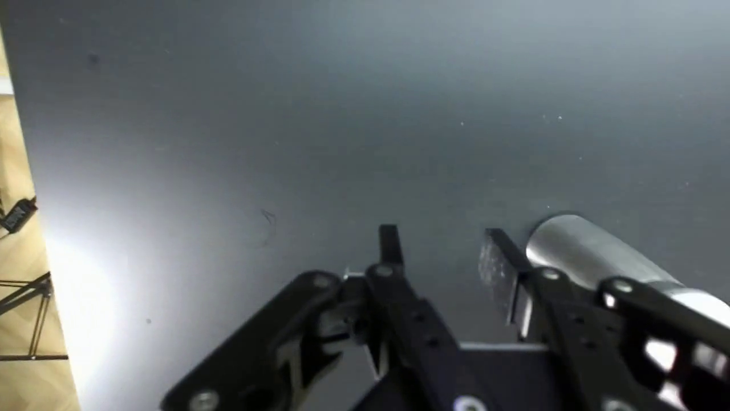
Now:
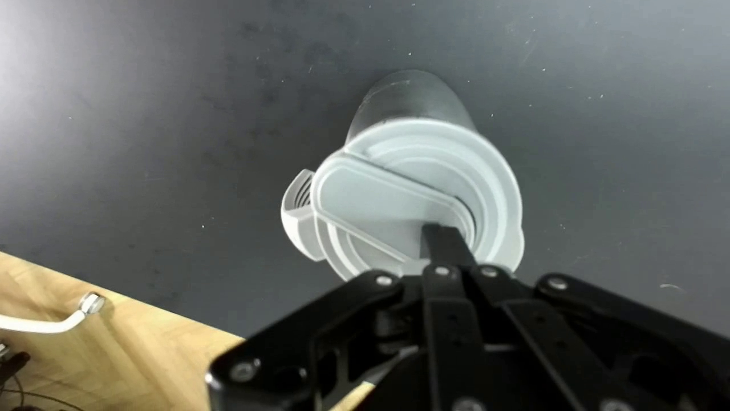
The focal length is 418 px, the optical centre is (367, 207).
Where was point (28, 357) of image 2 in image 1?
out of view
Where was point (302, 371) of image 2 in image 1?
on the gripper
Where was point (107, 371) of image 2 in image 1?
out of view
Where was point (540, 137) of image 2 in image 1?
[658, 221]
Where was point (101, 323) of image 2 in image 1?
out of view
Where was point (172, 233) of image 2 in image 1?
hidden
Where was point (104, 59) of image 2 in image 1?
hidden
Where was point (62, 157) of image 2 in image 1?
hidden
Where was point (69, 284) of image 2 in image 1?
out of view
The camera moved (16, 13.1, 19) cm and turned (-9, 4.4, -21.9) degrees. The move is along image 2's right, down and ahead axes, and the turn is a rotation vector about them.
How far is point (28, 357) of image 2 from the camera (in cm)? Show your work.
Same point in image 1: out of view, so can't triangulate
Depth by eye ≈ 156.1 cm
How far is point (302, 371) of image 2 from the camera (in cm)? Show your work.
Same point in image 1: it moves with the camera, so can't triangulate
Depth by eye ≈ 8.7 cm
